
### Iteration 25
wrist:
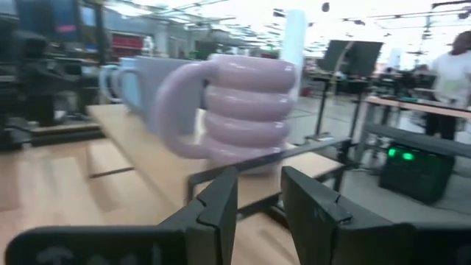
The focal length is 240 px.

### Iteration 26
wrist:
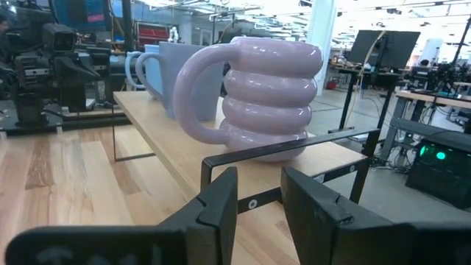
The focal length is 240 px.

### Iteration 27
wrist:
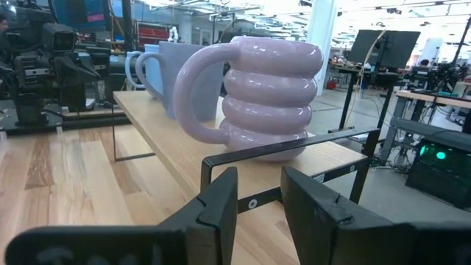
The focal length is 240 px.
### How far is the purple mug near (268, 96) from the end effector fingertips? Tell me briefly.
roughly 10.3 cm

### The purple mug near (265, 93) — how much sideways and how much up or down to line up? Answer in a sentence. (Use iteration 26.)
Shift 1.4 cm to the right and 1.8 cm up.

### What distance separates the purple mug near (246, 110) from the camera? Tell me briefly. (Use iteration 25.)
Roughly 20.6 cm from the viewpoint.

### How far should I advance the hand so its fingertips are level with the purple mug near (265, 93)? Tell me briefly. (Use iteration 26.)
10.1 cm from the fingertips.

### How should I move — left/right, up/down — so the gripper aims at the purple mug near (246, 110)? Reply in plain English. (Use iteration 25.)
0.2 cm to the left and 0.2 cm up to line up with the purple mug near (246, 110).

